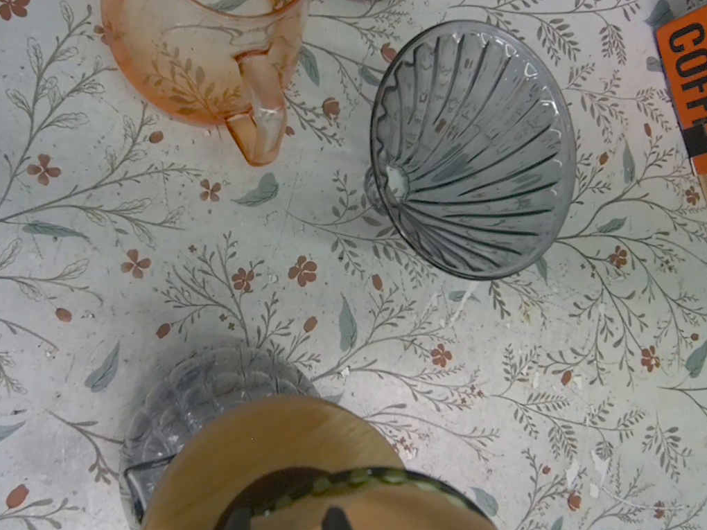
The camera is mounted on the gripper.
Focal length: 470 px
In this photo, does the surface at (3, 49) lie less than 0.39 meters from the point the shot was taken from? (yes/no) Yes.
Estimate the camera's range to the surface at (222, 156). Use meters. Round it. Approximately 0.26 meters.
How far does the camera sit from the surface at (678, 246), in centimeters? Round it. Approximately 40 centimeters.
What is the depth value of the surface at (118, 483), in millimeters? Approximately 225 millimeters.
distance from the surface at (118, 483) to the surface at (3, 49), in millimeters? Approximately 214 millimeters.
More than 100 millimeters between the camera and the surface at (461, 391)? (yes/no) Yes.
